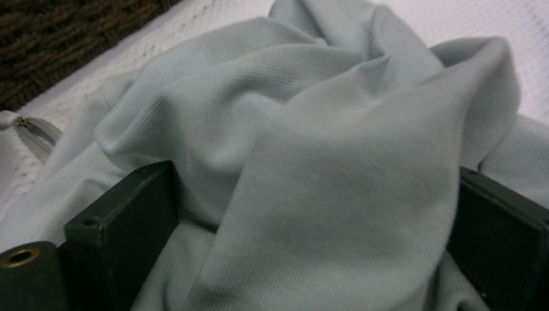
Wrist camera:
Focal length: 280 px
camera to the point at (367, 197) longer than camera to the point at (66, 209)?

No.

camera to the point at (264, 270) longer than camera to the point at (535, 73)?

No.

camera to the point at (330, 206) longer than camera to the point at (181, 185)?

No.

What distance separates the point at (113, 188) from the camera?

3 inches.

